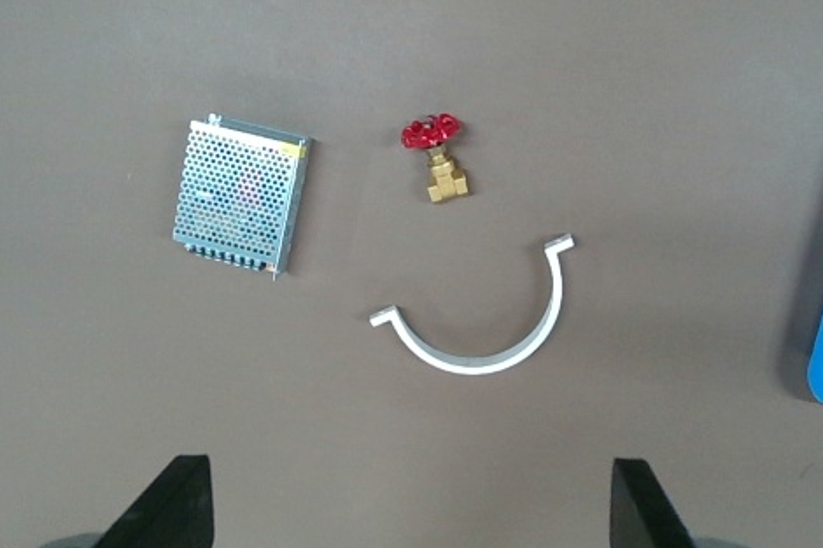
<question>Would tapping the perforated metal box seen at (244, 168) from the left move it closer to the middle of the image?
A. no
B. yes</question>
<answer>B. yes</answer>
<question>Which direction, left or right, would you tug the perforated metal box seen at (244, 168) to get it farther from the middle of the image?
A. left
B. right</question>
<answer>A. left</answer>
